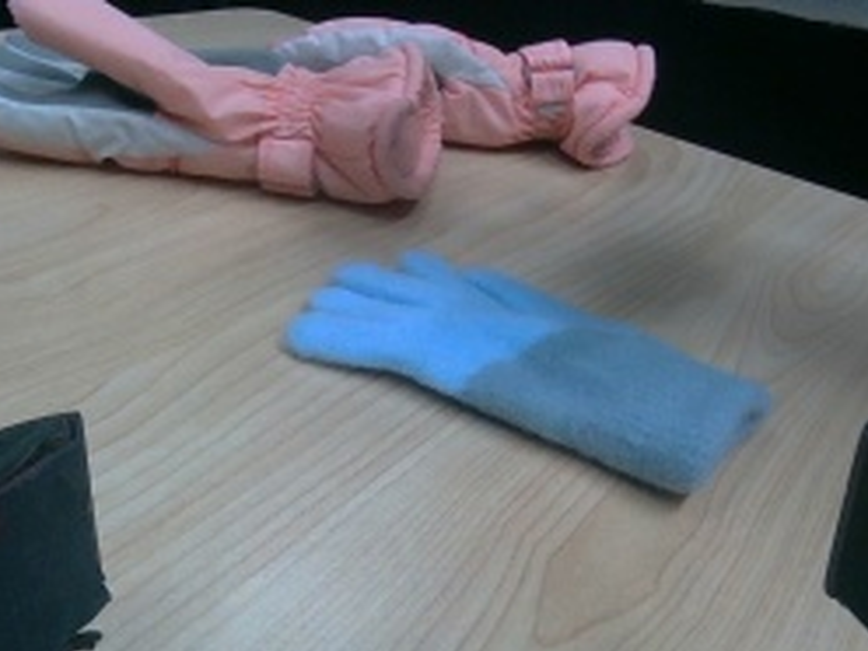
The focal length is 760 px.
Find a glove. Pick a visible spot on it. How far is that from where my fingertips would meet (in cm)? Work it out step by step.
Where the fingertips would meet: at (456, 471), depth ≈ 11.4 cm
Glove: at (554, 369), depth ≈ 20.8 cm
Ahead = object depth − fingertip depth = 20.8 − 11.4 = 9.4 cm
Right of the fingertips ≈ 3.5 cm
Down from the fingertips ≈ -2.2 cm
Straight-line distance = √(ahead² + right² + down²) = √(9.4² + 3.5² + (-2.2)²) = 10.3 cm
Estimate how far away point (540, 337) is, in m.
0.222
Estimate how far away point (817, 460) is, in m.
0.215
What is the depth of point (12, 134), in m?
0.297
